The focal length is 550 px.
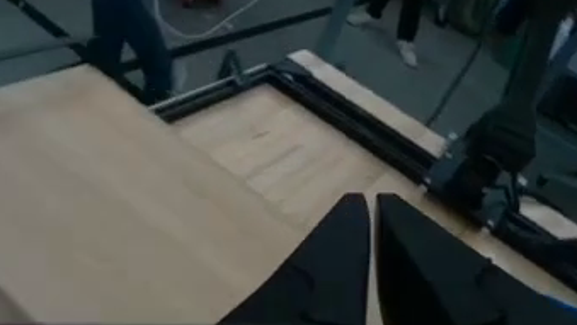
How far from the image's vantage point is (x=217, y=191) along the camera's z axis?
0.446 m

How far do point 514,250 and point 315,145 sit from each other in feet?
1.095

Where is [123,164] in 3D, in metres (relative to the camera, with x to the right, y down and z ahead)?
(-0.127, 0.001, 0.434)

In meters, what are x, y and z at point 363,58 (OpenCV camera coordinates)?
(0.480, -0.662, 3.464)

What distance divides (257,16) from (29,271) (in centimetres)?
336.6

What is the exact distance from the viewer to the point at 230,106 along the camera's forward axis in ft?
2.725

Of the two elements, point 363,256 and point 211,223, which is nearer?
point 363,256

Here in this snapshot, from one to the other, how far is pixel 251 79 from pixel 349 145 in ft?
0.640

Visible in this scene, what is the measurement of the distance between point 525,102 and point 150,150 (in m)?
0.533

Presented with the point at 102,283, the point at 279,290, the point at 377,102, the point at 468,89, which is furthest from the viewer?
the point at 468,89

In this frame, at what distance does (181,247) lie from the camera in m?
0.387

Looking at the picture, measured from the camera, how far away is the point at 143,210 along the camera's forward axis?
40.4 centimetres

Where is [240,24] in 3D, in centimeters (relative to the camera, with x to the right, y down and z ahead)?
(-28.9, -84.7, 336.5)

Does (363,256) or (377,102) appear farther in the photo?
(377,102)

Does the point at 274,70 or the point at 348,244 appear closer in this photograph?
the point at 348,244

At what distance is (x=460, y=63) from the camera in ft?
13.306

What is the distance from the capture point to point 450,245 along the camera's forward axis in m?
0.080

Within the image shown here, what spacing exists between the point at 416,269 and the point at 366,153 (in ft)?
2.613

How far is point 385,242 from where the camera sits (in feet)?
0.301

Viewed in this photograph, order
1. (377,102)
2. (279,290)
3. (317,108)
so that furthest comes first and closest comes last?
(377,102) > (317,108) > (279,290)

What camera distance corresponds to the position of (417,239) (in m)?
0.083

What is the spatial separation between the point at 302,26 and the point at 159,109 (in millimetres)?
3042

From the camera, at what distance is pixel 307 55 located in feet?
3.438
